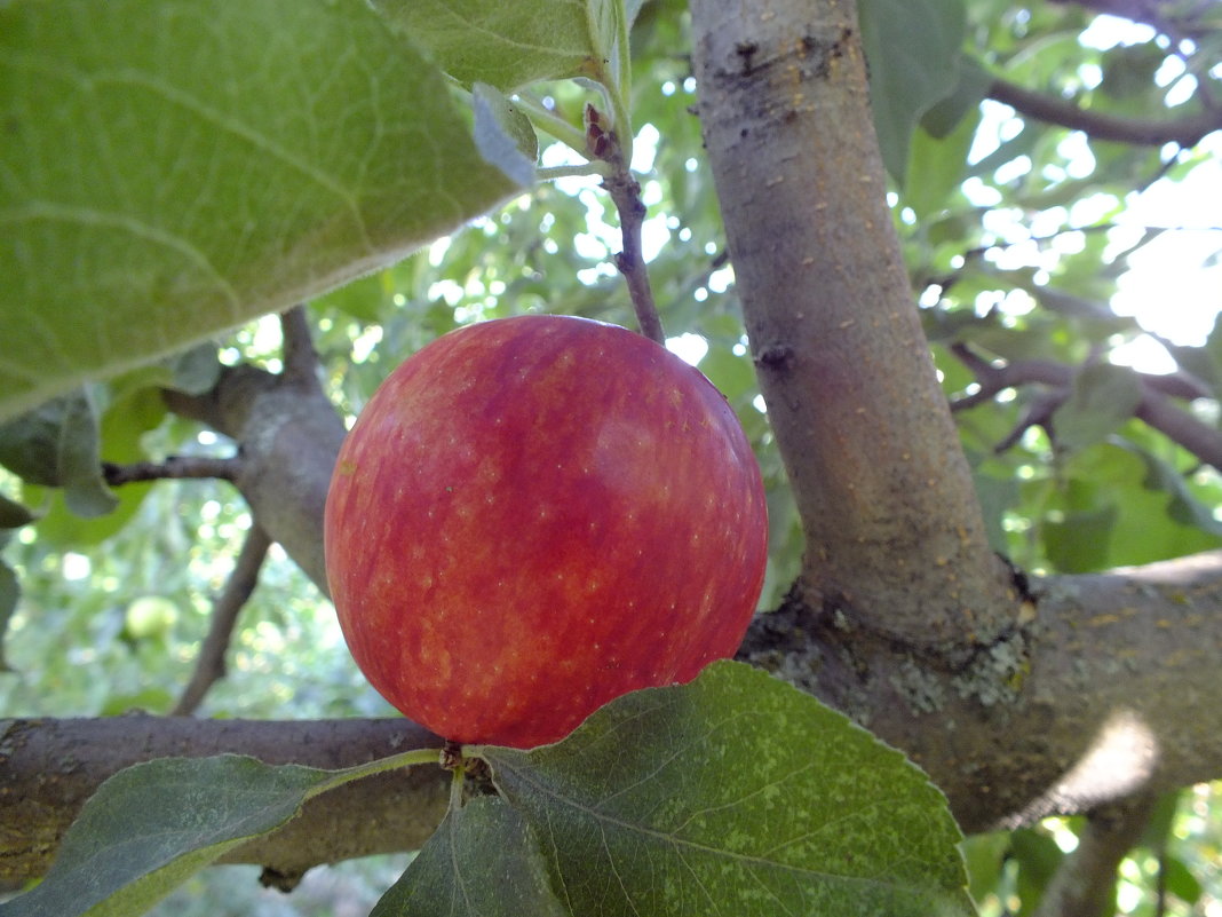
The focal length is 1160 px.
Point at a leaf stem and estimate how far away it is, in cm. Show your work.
Location: (552, 121)
Opposite edges: (515, 95), (585, 147)
Size in pixels = √((585 - 515)² + (147 - 95)²) = 87 px
Physical size ≈ 1.6 cm
Distance from the camera = focal length × physical size / size in pixels = 1160 × 1.6 / 87 = 21.3 cm
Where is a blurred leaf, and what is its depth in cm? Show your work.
Location: (84, 460)
Opposite edges: (82, 390), (89, 516)
Size in pixels = √((89 - 82)² + (516 - 390)²) = 126 px
Physical size ≈ 3.3 cm
Distance from the camera = focal length × physical size / size in pixels = 1160 × 3.3 / 126 = 30.4 cm
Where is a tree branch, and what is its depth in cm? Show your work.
Location: (627, 222)
Opposite edges: (590, 105), (659, 342)
Size in pixels = √((659 - 590)² + (342 - 105)²) = 247 px
Physical size ≈ 4.4 cm
Distance from the camera = focal length × physical size / size in pixels = 1160 × 4.4 / 247 = 20.7 cm
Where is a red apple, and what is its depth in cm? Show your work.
Location: (541, 528)
Opposite edges: (340, 624), (739, 429)
Size in pixels = √((739 - 340)² + (624 - 429)²) = 444 px
Physical size ≈ 7.4 cm
Distance from the camera = focal length × physical size / size in pixels = 1160 × 7.4 / 444 = 19.3 cm
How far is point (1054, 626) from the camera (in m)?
0.272
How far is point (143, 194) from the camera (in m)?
0.126
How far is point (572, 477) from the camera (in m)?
0.187
